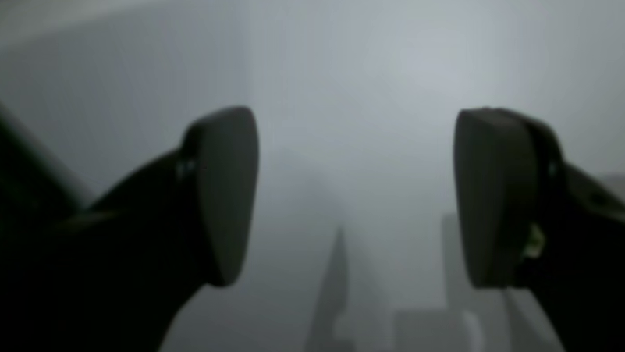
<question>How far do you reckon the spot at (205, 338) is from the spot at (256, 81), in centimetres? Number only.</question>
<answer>18.9</answer>
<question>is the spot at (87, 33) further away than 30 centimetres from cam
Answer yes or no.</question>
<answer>Yes</answer>
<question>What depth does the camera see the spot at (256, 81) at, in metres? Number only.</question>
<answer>0.300</answer>
